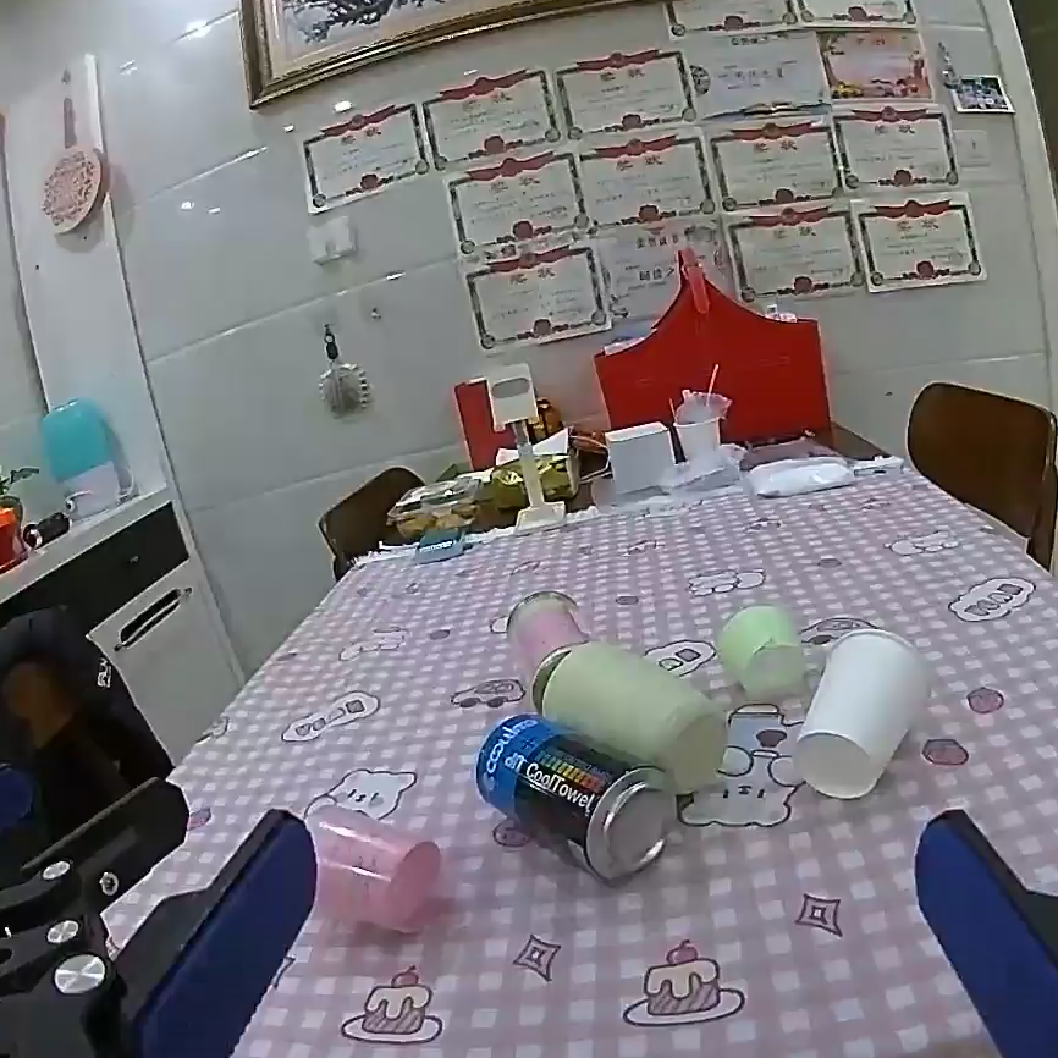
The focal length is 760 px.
straight-line distance the blue can at 605,811 to the white paper cup at 870,695 (cm): 17
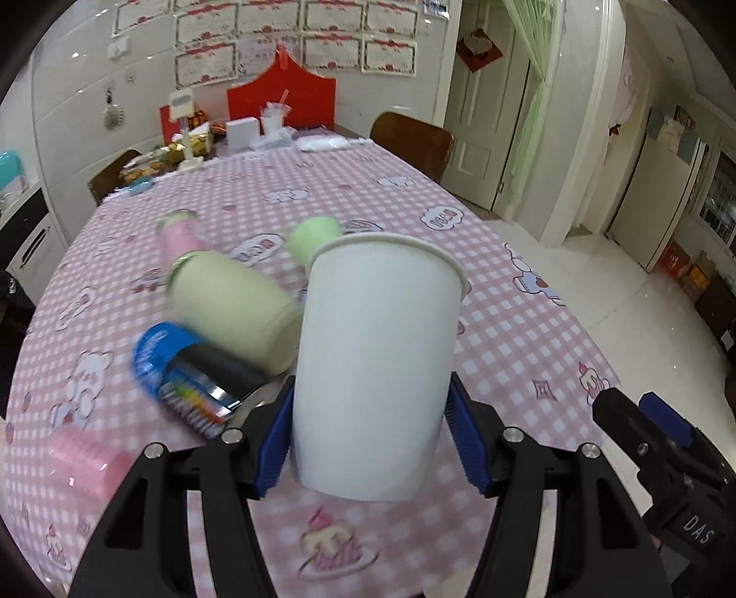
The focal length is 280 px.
straight-line distance the white paper cup at 379,330 to the small green cup at 318,231 (cm): 22
